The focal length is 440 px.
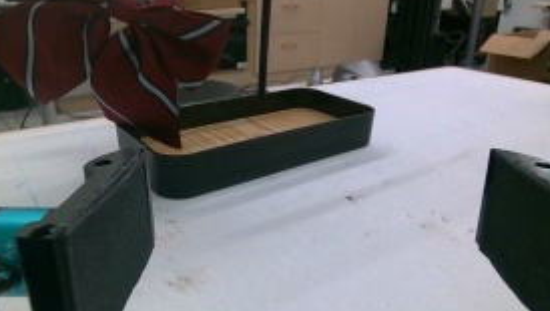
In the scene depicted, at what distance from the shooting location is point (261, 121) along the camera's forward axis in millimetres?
398

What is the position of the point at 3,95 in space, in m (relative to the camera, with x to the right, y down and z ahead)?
(-1.534, -0.340, 2.433)

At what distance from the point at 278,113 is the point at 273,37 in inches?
103.49

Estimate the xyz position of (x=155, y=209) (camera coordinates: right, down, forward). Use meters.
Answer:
(-0.073, 0.033, 0.267)

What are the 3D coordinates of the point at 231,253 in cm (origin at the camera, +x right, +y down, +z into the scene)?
(-2.2, 5.1, 22.6)

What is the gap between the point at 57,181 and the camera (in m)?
0.295

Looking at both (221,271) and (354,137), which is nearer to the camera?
(221,271)

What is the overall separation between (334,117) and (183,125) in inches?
5.59

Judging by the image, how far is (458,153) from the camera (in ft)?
1.207

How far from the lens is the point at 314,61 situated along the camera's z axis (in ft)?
10.564

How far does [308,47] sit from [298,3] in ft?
1.067

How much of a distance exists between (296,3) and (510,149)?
2.753m

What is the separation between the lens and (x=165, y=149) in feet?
1.051

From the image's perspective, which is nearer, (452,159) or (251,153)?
(251,153)

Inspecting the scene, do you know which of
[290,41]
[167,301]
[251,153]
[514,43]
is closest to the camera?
[167,301]

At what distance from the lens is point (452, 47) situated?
3440 millimetres

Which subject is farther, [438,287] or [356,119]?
[356,119]

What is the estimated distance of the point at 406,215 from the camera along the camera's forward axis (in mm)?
268

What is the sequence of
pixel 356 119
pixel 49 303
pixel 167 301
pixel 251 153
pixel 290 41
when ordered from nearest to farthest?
pixel 49 303
pixel 167 301
pixel 251 153
pixel 356 119
pixel 290 41

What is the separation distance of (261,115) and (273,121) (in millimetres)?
18

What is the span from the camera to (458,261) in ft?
0.744

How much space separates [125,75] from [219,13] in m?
1.437

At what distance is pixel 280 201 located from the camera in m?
0.281
